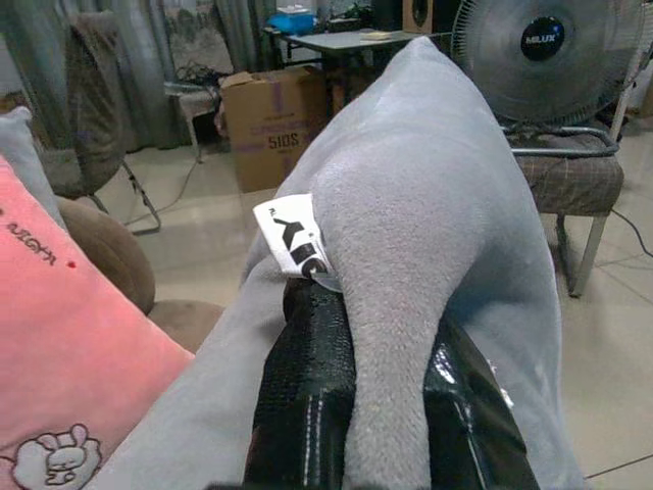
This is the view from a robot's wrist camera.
Need to know the nearer one: pixel [10, 293] or pixel [390, 301].
(A) pixel [390, 301] (B) pixel [10, 293]
Answer: A
Please tell me the depth of pixel [111, 289] as seen from the camera.
(A) 212.5 in (B) 44.7 in (C) 97.4 in (D) 20.5 in
Answer: D
How far does the camera sit from the grey pillow at pixel [429, 234]?
(A) 1.3 in (B) 2.7 in
Answer: B
